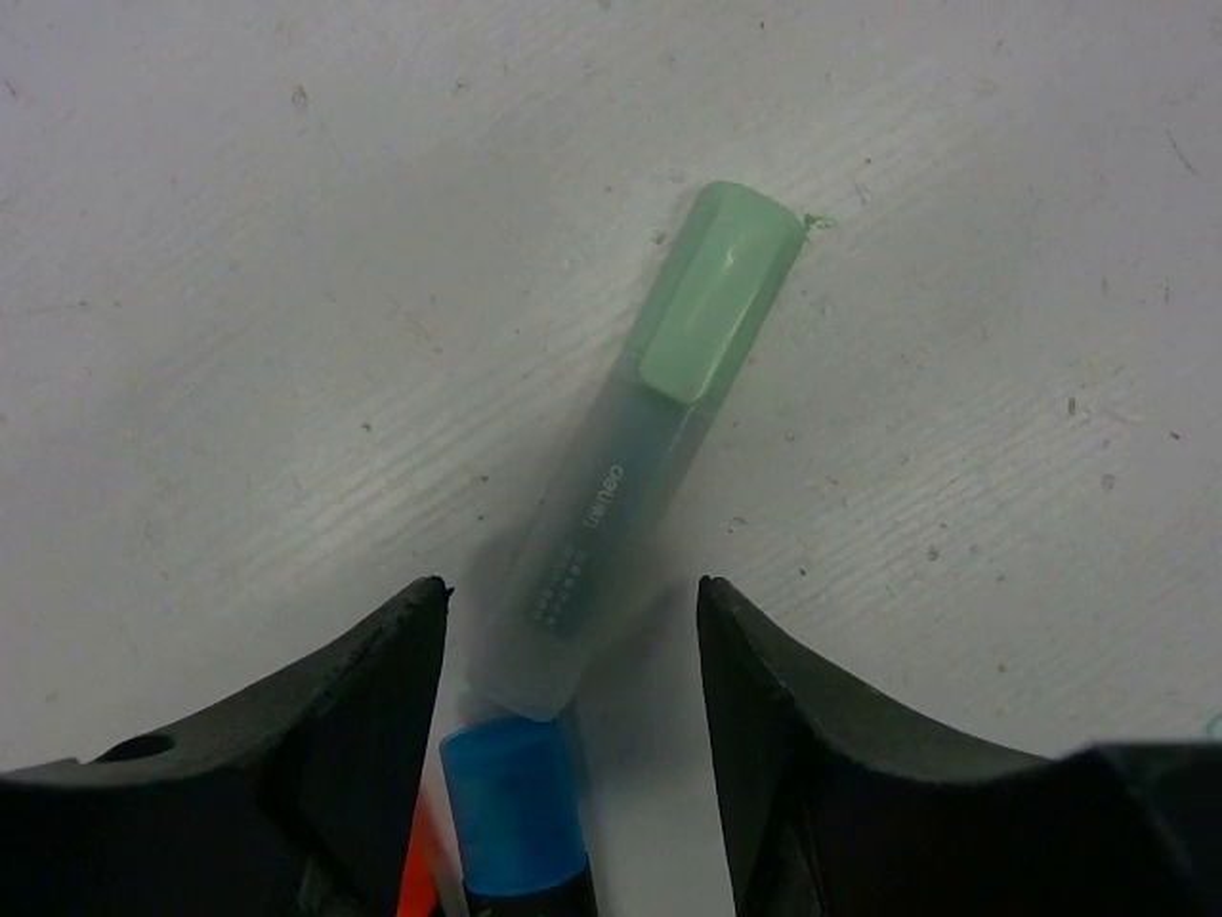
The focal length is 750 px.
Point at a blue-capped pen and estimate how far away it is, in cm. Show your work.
Pixel: (512, 803)
Edges: (457, 832), (577, 811)
Span in pixels = sqrt((577 - 457)^2 + (832 - 811)^2) = 122 px
True span: about 2.6 cm
Depth = focal length * true span / span in pixels = 750 * 2.6 / 122 = 16.0 cm
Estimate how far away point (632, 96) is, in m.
0.157
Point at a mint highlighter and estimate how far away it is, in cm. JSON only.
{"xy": [583, 545], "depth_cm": 16.3}
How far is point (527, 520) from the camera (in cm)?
16.4
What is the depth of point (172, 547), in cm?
16.5
